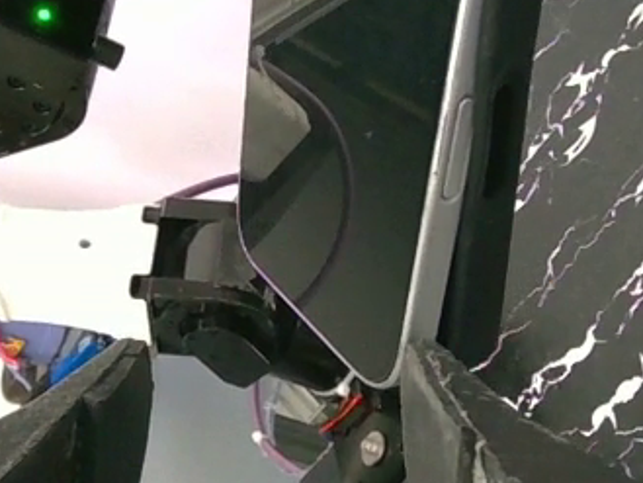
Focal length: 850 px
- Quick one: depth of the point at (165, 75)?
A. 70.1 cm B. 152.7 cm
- A.
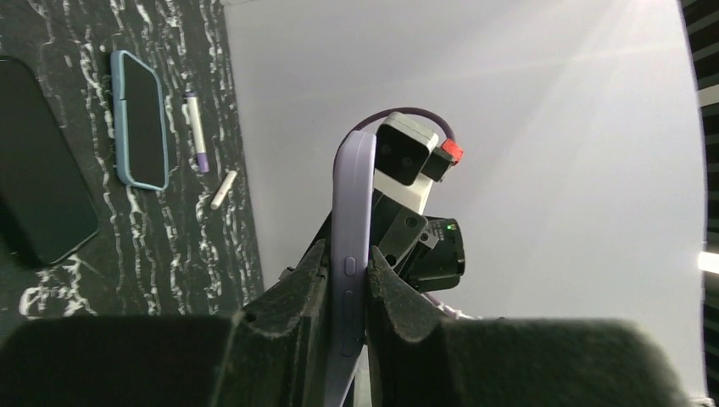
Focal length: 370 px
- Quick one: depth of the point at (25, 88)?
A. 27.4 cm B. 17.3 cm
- A.
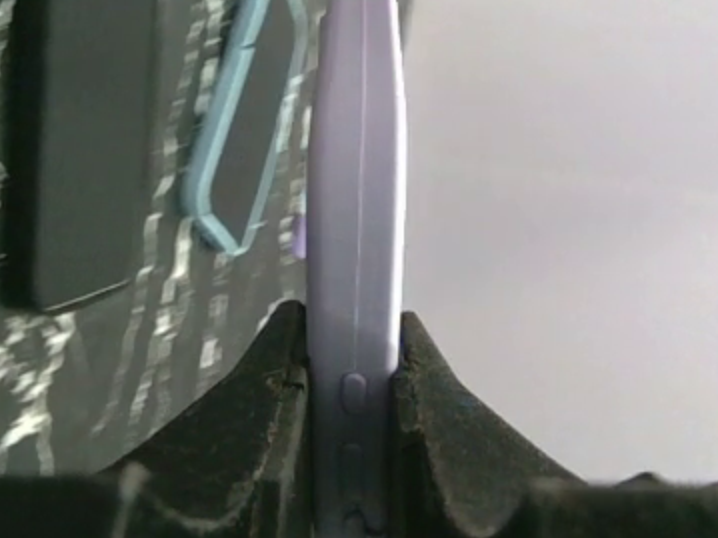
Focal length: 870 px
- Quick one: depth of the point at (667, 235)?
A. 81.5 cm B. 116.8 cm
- A.
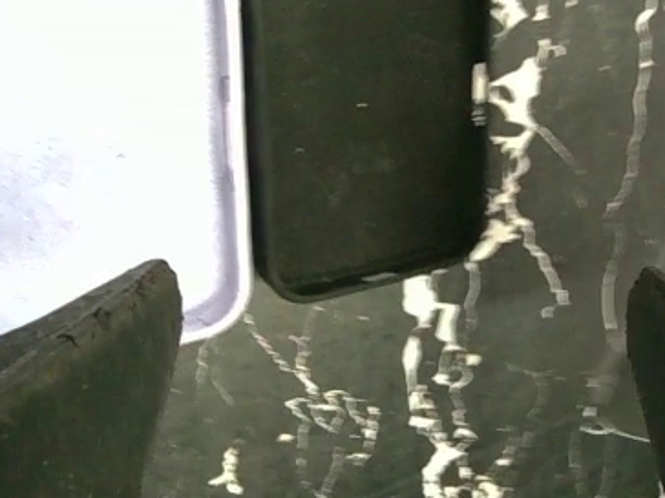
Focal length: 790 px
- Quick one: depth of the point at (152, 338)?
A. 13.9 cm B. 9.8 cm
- A.
